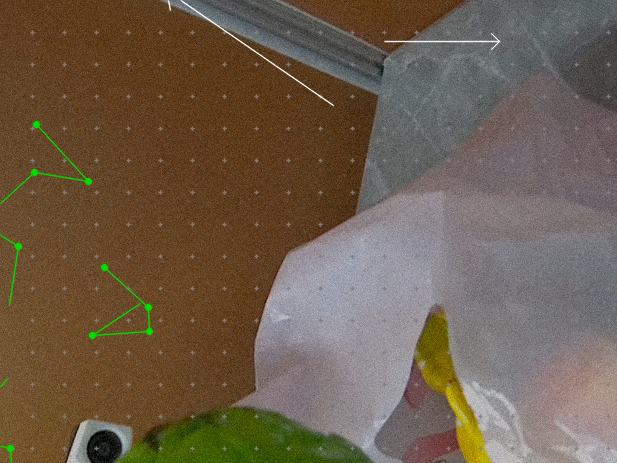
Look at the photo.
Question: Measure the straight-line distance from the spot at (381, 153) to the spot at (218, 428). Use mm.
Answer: about 689 millimetres

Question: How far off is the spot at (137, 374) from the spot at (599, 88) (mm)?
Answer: about 574 millimetres

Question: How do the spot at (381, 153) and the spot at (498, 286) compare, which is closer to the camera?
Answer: the spot at (498, 286)

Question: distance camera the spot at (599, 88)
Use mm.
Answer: about 454 millimetres

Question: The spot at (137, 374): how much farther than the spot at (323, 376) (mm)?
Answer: about 344 millimetres

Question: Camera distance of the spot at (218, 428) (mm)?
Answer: about 80 millimetres

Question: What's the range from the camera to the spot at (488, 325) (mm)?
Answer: about 188 millimetres

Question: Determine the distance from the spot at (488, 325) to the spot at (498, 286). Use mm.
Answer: about 14 millimetres

